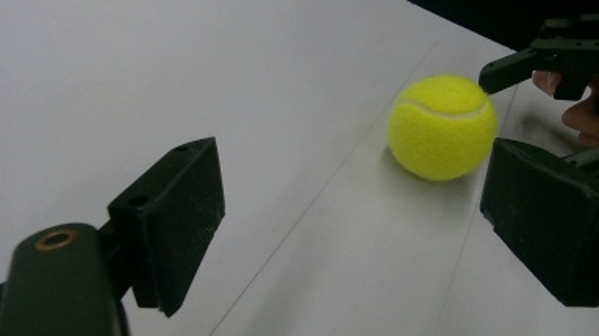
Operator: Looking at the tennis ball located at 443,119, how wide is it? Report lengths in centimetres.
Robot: About 6.3 centimetres, judging by the image.
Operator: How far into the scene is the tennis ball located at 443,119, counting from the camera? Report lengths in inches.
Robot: About 7.4 inches.
